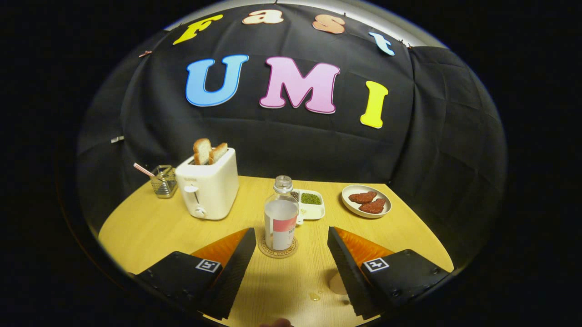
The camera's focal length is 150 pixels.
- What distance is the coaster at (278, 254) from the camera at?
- 261 millimeters
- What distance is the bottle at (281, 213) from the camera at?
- 215 millimeters
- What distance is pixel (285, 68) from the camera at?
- 511 millimeters
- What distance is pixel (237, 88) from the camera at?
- 513 millimeters
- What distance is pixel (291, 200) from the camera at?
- 223 millimeters
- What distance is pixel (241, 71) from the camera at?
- 478 millimeters
